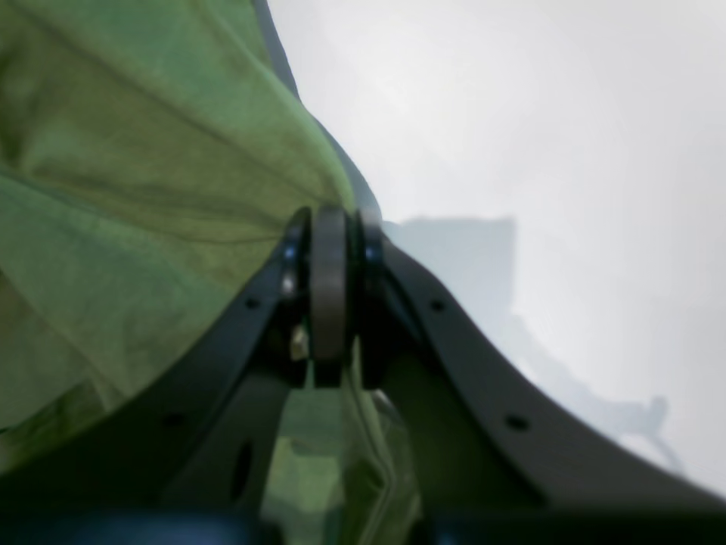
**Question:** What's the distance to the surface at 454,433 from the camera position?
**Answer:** 0.066 metres.

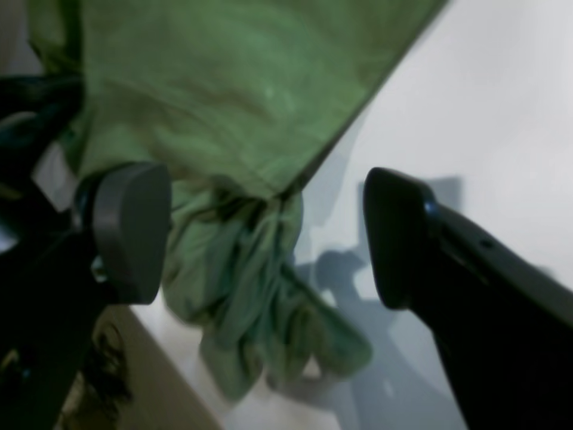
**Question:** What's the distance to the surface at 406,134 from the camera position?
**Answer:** 0.143 metres.

